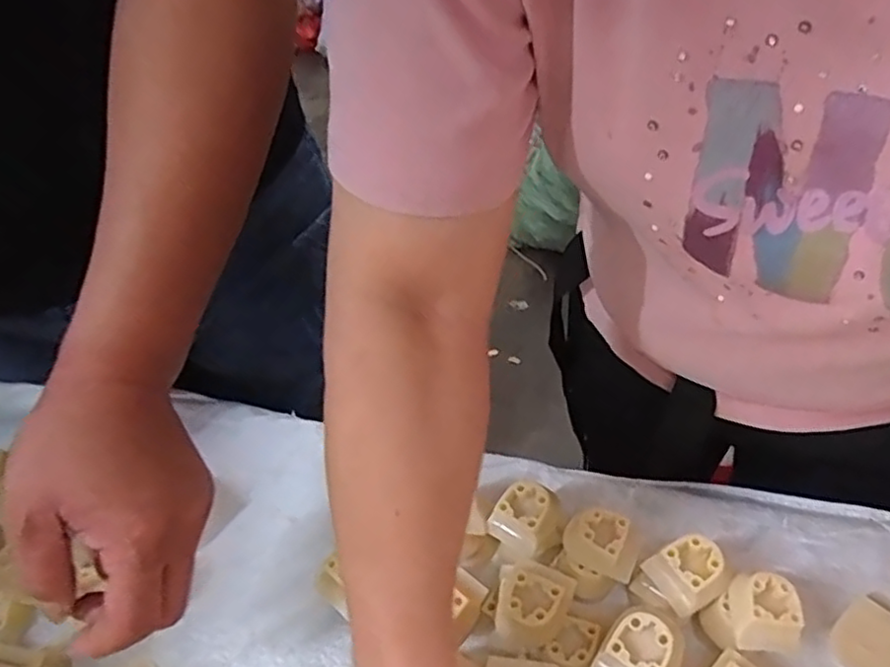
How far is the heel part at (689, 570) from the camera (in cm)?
39.8
